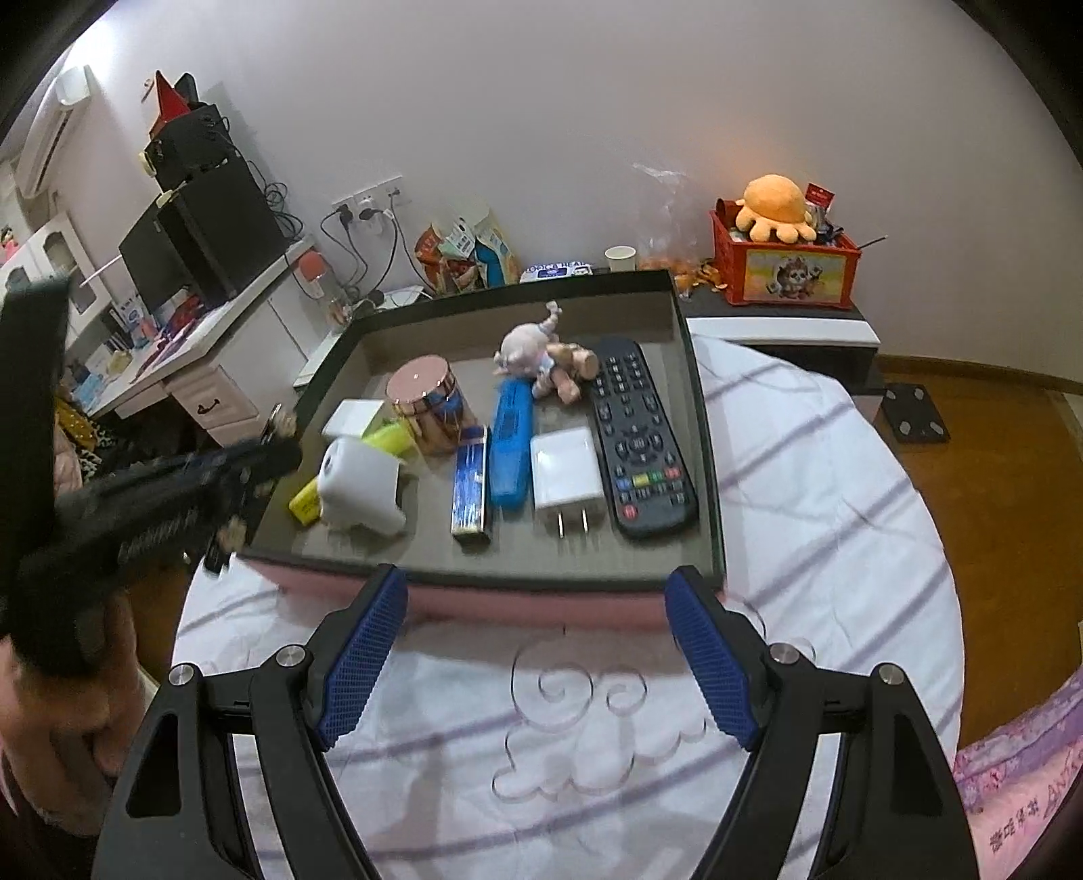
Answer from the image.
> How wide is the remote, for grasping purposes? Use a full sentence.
The true width of the remote is 4.2 cm.
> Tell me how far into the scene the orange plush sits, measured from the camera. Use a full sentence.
The distance between the camera and the orange plush comes out to 64.4 cm.
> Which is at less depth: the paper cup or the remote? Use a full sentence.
Looking at the paper cup and the remote, the camera sits closer to the remote.
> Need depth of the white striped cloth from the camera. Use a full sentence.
The distance between the camera and the white striped cloth comes out to 20.5 cm.
